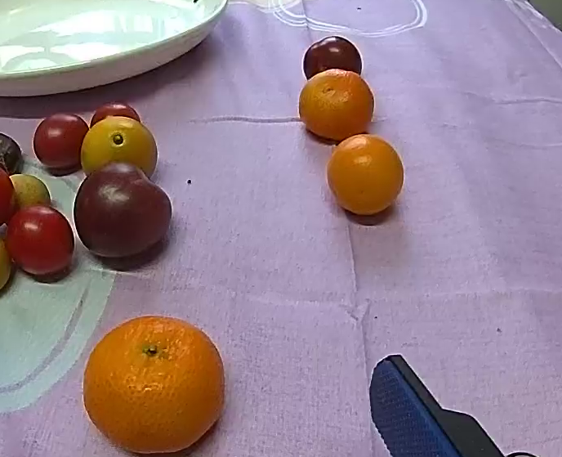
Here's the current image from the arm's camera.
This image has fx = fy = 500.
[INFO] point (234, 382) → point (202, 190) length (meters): 0.108
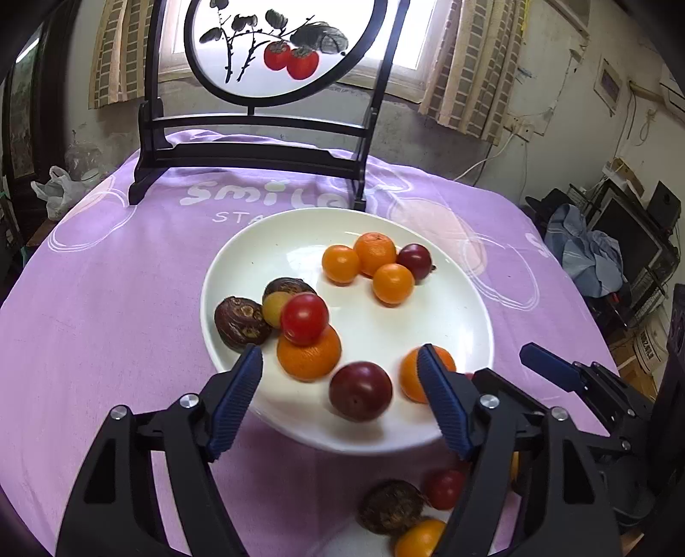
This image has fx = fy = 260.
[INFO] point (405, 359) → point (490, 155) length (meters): 1.118
